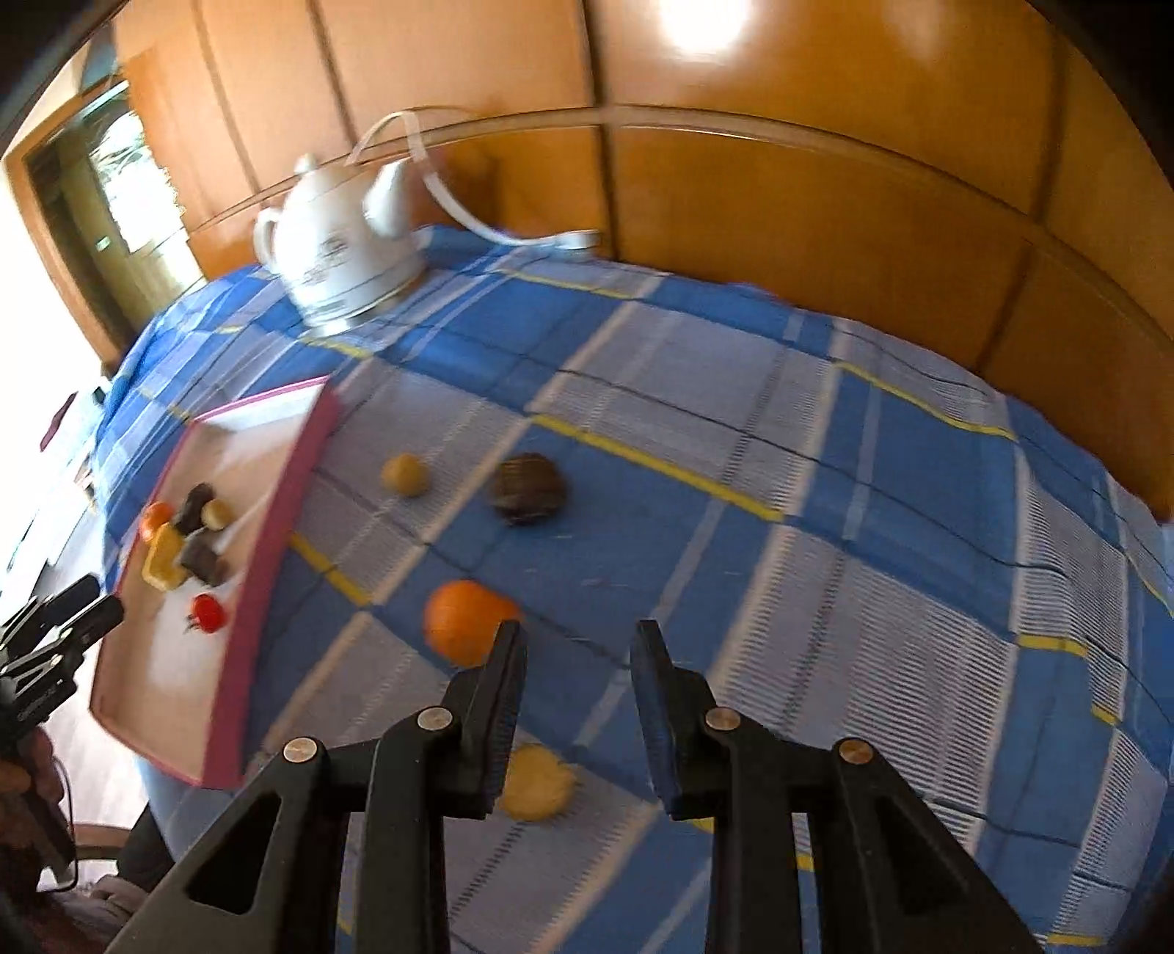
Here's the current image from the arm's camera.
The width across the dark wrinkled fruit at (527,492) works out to 4 centimeters.
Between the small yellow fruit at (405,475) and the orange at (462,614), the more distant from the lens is the small yellow fruit.
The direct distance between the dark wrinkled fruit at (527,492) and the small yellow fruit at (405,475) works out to 8 centimeters.
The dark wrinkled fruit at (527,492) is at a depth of 23 centimeters.
